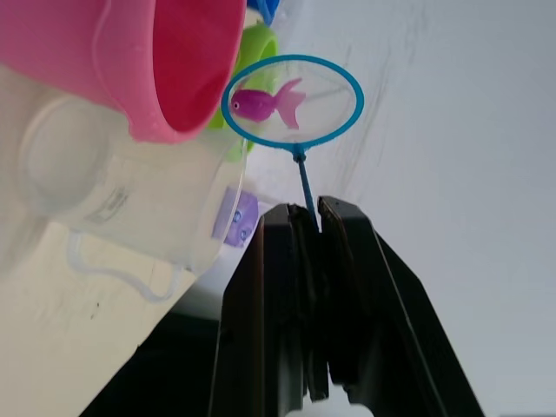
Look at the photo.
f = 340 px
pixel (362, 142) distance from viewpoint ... 0.658 m.
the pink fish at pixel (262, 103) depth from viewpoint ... 0.180 m.
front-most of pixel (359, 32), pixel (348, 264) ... Pixel (348, 264).
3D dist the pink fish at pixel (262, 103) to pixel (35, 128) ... 0.147 m.
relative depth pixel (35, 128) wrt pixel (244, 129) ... 0.033 m.
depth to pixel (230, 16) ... 0.201 m.
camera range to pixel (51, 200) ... 0.233 m.
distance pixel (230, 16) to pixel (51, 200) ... 0.172 m.
